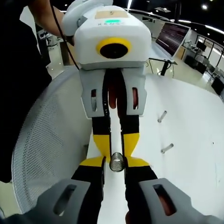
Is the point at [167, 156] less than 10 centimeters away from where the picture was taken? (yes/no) No
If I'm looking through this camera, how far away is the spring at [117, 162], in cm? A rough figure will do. 11 centimeters
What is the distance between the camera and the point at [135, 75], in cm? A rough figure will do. 11 centimeters
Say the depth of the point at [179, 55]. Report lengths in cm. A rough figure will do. 344 centimeters
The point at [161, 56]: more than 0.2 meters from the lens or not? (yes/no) Yes
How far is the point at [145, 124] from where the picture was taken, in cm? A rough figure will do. 34 centimeters
